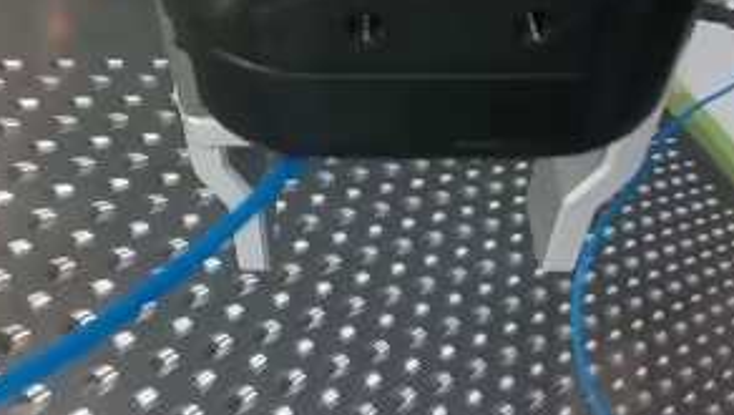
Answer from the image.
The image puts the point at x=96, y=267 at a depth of 24.8 cm.
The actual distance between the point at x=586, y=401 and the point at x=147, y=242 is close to 19.2 cm.
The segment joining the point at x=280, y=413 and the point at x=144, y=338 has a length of 5.0 cm.
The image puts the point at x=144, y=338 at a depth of 24.1 cm.
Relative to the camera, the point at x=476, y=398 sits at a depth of 29.5 cm.
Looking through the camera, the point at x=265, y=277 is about 28.0 cm away.
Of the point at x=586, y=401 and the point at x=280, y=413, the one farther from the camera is the point at x=586, y=401.
